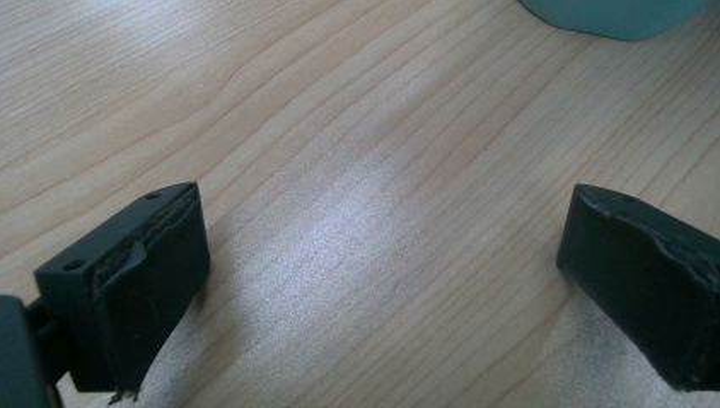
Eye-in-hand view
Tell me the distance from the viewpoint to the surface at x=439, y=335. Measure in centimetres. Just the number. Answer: 9.1
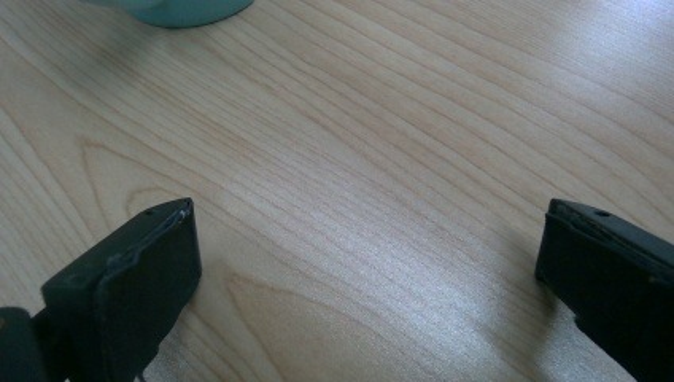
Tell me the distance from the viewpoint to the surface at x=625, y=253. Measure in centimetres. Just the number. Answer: 6.1
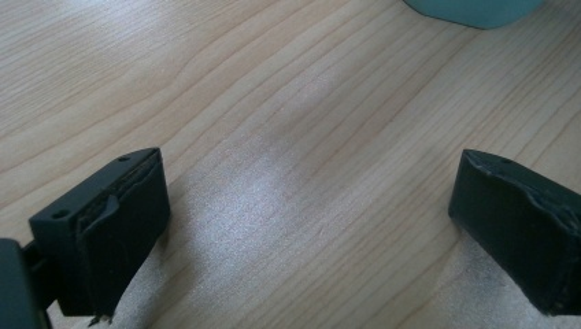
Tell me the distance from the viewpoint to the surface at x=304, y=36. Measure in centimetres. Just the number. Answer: 12.7
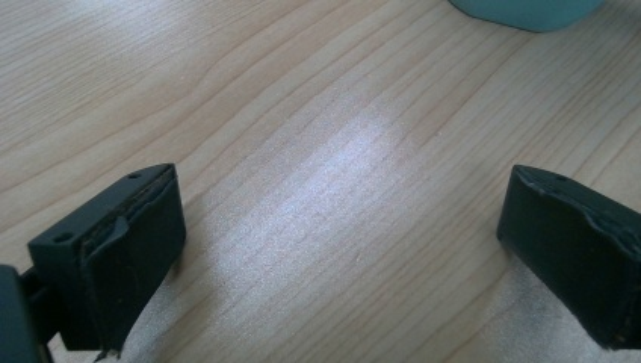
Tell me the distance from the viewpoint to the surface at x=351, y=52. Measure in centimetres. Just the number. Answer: 12.4
